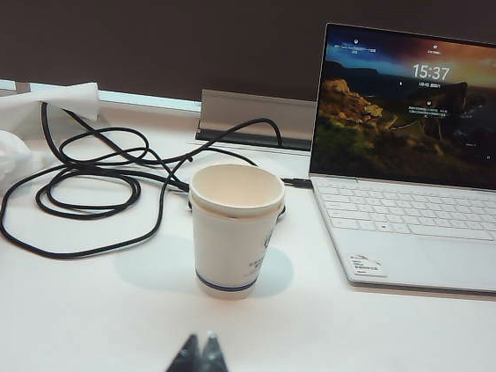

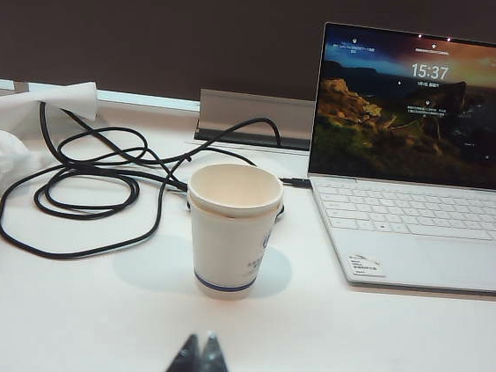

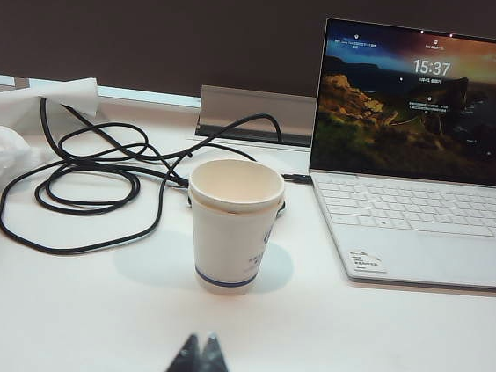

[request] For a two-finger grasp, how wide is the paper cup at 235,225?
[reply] 6.1cm.
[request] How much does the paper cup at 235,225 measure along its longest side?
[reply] 11.0cm.
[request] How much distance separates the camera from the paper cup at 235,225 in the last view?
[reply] 28.4cm.
